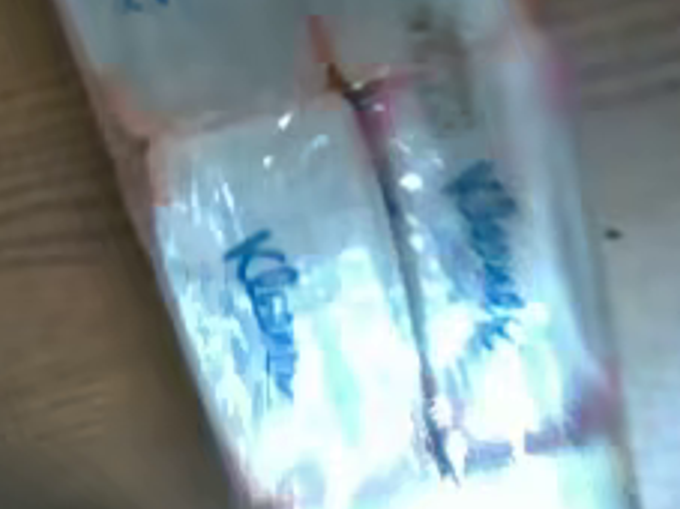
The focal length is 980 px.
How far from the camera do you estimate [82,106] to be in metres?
0.184

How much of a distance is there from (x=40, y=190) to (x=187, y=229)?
0.082m

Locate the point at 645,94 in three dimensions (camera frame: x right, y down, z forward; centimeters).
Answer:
(5.8, -3.1, 18.9)

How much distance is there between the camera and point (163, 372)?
0.205 meters

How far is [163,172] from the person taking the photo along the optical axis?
0.377ft

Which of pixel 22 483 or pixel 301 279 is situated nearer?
pixel 301 279

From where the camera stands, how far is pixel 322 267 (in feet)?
0.394

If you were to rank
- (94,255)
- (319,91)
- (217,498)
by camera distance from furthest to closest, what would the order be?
(217,498) → (94,255) → (319,91)

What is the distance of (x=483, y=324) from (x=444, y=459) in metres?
0.020

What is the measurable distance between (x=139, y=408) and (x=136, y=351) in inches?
0.53

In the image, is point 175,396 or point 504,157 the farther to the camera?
point 175,396

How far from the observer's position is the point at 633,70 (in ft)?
0.614

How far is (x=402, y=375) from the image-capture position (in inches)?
4.98

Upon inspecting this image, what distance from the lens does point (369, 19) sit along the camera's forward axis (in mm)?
109

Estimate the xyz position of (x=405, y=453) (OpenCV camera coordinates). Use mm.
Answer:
(8, 26, 131)

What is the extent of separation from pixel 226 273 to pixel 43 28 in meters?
0.085

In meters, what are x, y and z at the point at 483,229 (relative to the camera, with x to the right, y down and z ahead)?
(0.017, -0.003, 0.121)

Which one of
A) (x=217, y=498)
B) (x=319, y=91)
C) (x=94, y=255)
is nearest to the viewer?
(x=319, y=91)

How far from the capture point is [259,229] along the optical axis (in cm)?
11.8

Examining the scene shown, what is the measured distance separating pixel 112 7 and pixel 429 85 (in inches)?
1.47

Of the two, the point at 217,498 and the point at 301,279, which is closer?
the point at 301,279

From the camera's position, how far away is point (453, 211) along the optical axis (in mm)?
119
